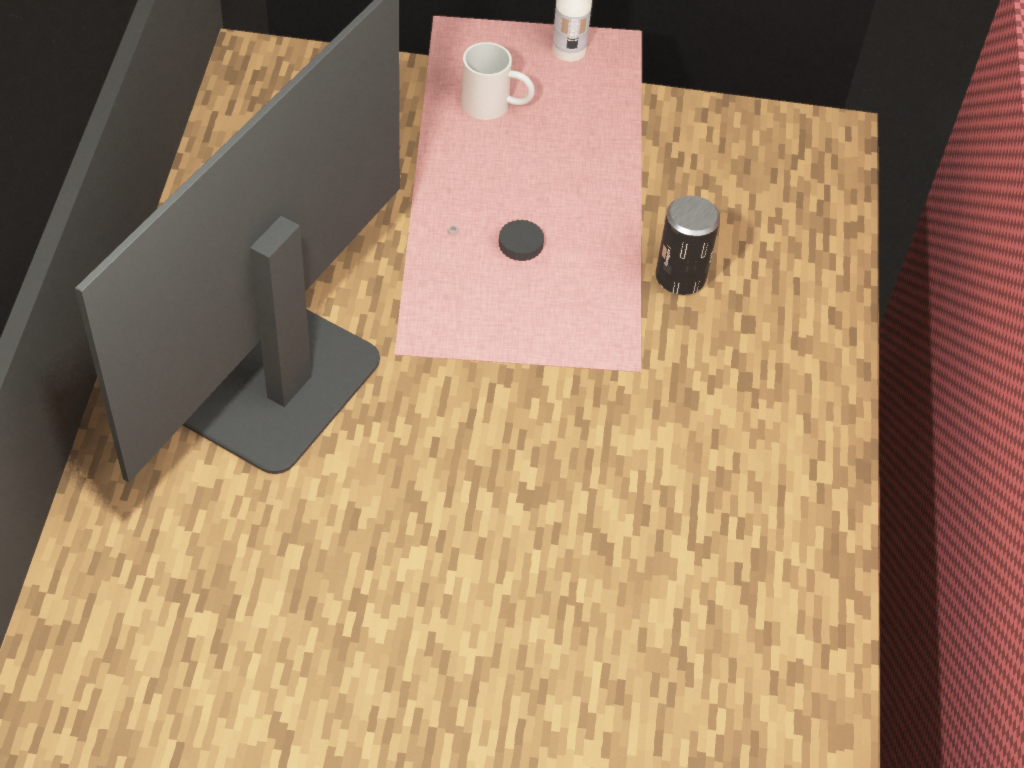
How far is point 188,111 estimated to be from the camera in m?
2.229

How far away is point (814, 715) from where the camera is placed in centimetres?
175.6

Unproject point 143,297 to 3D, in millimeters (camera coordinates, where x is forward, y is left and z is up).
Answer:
(1593, 357, 84)

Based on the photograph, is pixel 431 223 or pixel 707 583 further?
pixel 431 223

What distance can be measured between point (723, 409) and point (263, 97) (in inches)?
30.91

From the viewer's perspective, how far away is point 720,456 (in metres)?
1.950

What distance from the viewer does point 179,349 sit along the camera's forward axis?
5.601 ft

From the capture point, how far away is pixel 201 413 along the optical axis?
1936 millimetres

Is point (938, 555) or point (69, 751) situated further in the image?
point (938, 555)

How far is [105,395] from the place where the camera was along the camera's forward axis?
1622mm

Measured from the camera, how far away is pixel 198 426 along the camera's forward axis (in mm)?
1925

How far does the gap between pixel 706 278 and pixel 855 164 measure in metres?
0.318

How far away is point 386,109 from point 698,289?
0.476 meters

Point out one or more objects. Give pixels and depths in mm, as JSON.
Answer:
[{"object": "monitor", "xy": [253, 268], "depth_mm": 1763}, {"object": "cap", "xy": [521, 240], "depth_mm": 2114}]

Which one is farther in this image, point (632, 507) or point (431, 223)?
point (431, 223)

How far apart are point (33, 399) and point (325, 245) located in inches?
14.78

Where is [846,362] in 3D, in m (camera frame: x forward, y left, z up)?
(2.044, -0.416, 0.027)

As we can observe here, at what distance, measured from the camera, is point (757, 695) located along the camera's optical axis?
1766mm
